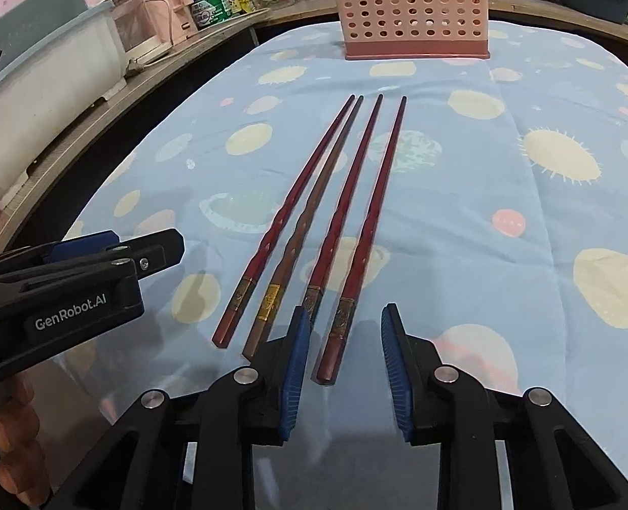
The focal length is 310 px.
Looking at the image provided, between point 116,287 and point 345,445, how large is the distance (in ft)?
0.343

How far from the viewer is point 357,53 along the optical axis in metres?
0.333

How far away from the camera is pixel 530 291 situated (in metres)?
0.121

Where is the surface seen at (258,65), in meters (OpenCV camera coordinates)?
(-0.088, -0.276, 0.399)

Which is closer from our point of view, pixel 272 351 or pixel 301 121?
pixel 272 351

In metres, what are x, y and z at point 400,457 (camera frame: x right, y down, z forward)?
(0.031, 0.078, 0.099)

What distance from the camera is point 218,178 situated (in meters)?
0.238

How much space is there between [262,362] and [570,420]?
3.36 inches

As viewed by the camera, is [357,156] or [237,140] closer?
[357,156]

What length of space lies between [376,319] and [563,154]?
180mm

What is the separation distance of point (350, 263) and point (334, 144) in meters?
0.109

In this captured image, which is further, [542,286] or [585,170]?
[585,170]

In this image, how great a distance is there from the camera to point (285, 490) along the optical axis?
10.1 centimetres

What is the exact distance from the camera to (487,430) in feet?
0.175

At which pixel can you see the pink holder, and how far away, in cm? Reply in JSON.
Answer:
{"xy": [413, 6], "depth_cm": 25.7}

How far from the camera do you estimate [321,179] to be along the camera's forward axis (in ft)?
0.664

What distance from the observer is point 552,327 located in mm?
108

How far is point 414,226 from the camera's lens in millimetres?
162
